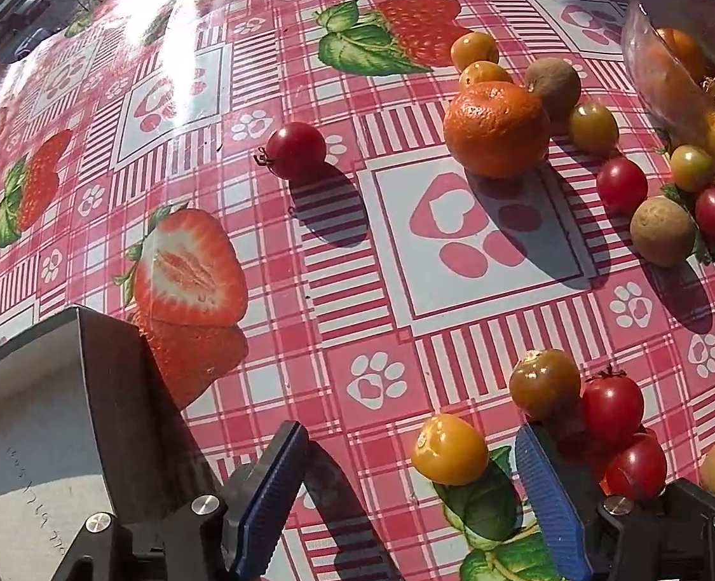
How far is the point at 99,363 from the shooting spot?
109mm

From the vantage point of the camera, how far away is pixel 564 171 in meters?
0.141

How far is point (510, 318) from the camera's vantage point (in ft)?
0.414

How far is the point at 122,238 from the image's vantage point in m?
0.160

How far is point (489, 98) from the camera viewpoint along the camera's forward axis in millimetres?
119

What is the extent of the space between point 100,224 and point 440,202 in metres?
0.163

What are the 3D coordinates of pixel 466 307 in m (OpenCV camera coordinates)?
(0.037, 0.006, 0.129)

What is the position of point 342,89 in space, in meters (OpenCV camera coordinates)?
(-0.010, -0.094, 0.167)

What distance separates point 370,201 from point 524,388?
8.7cm

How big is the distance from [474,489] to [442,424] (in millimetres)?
30

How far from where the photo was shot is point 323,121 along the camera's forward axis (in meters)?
0.162

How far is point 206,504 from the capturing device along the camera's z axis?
74 millimetres

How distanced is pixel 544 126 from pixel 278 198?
0.103 meters

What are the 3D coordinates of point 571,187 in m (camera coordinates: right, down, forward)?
(0.085, -0.044, 0.138)

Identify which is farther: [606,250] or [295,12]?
[295,12]

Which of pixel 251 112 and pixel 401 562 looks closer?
pixel 401 562

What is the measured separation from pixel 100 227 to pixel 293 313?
0.119 meters

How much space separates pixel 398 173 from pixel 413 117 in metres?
0.031

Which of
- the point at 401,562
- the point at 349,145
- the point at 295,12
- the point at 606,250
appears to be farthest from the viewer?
the point at 295,12

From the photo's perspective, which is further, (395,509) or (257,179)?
(257,179)

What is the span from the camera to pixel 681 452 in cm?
10.0

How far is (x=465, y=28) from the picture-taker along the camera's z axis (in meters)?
0.174

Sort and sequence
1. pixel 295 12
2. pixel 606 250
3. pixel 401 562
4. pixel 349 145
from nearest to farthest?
pixel 401 562
pixel 606 250
pixel 349 145
pixel 295 12
